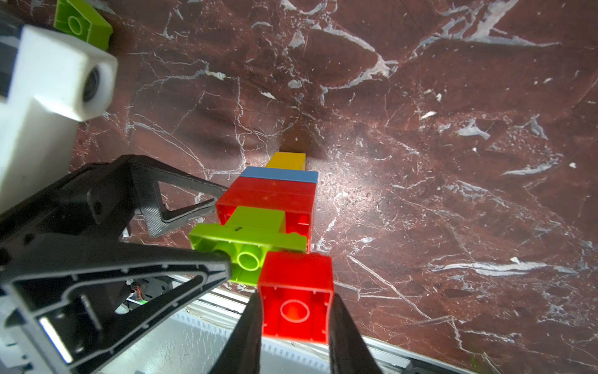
After exchanging the positions of the red block at 271,200 and the small red brick at 295,298, would the camera see the small red brick at 295,298 as the nearer of the two?
no
With left and right reversed by mistake, which of the loose green brick at 80,24 or the small red brick at 295,298 would be picked as 'the one on the right'?
the loose green brick
To push the red block at 271,200 away from the loose green brick at 80,24, should I put my hand on the right or left side of the red block at 271,200, as seen from the camera?
left
If this photo were flipped upside down, would the small red brick at 295,298 appear above the loose green brick at 80,24?
yes
